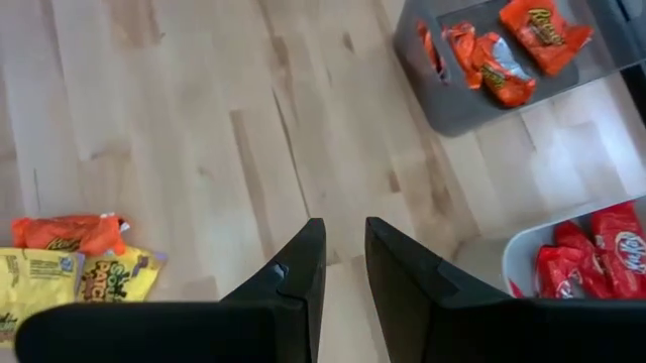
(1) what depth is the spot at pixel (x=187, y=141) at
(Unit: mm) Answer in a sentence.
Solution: The z-distance from the camera to the spot at pixel (x=187, y=141) is 288 millimetres.
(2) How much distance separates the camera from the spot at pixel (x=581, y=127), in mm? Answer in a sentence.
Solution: The spot at pixel (x=581, y=127) has a depth from the camera of 328 millimetres.
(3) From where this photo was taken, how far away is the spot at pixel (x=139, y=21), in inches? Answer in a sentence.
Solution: Seen from the camera, the spot at pixel (x=139, y=21) lies at a depth of 12.0 inches.
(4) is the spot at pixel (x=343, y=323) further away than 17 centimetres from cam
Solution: Yes.
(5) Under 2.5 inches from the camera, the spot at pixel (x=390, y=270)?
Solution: No.
